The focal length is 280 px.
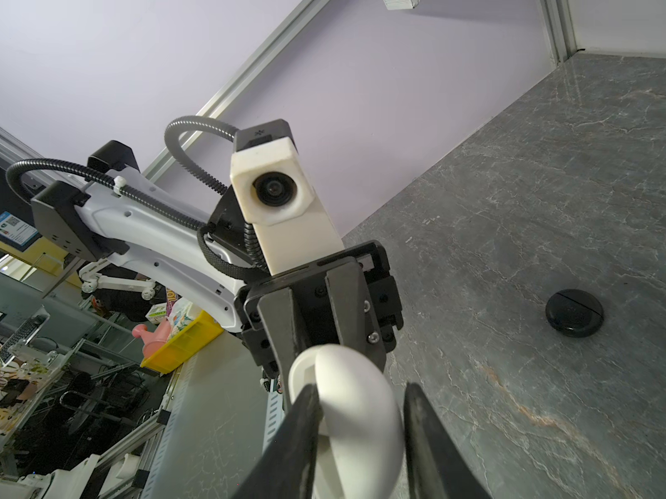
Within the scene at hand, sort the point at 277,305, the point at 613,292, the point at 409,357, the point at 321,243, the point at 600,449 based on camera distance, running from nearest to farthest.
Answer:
1. the point at 277,305
2. the point at 321,243
3. the point at 600,449
4. the point at 613,292
5. the point at 409,357

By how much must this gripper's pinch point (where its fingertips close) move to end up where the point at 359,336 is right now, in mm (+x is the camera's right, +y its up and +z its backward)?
(4, 9, -37)

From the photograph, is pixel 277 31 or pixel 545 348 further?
pixel 277 31

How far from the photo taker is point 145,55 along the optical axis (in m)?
0.553

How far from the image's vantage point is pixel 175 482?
59.5 cm

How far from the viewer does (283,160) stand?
0.432 feet

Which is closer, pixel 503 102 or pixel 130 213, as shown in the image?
pixel 130 213

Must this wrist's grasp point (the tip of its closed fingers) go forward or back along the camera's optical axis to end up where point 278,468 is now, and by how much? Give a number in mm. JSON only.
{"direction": "back", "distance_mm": 32}

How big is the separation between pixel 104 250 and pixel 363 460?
384 millimetres

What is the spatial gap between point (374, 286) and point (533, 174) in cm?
40.1

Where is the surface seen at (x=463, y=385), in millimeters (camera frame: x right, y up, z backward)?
(155, -150, -323)

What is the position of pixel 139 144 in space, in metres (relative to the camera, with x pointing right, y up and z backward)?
(-0.409, 0.211, -0.634)

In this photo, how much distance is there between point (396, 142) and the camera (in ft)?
2.114

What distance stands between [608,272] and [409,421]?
0.346m

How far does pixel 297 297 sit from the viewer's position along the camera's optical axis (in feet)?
0.557

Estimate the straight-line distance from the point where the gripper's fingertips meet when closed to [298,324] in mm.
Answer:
65

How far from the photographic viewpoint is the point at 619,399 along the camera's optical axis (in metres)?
0.226

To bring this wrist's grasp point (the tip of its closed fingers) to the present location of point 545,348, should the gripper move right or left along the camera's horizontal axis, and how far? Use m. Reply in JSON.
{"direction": "right", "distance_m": 0.222}

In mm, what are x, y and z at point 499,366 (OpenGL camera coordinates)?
(191, -125, -308)

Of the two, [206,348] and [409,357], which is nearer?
[409,357]

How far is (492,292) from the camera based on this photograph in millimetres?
362

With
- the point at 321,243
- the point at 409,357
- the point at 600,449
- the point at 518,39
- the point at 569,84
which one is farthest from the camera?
the point at 518,39

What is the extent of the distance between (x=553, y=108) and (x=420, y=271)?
0.381 metres

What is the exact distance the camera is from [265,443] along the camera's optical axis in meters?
0.491

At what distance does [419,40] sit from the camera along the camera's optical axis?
54.6cm

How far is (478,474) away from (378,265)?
9.53 inches

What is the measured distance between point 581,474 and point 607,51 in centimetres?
66.2
